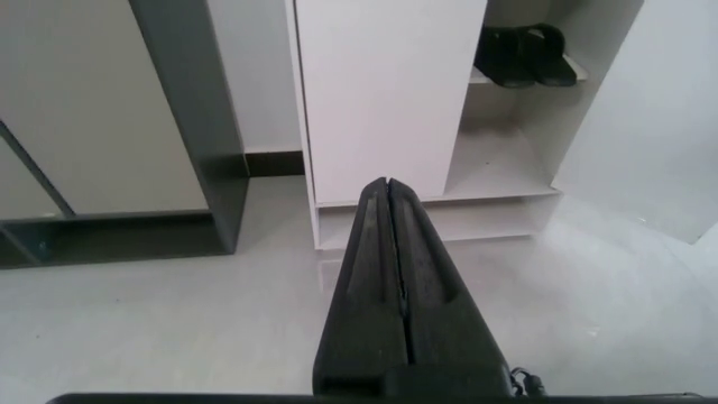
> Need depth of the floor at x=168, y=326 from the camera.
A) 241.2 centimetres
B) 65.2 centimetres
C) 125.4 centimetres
B
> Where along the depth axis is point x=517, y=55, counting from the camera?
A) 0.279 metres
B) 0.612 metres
B
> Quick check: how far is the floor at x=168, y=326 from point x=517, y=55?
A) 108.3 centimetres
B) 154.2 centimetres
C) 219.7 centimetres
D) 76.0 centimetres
D
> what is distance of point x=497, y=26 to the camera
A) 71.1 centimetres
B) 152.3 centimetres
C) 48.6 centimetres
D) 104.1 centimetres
A
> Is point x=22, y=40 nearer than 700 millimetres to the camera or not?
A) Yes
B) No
A
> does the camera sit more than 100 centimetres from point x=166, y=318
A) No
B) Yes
A
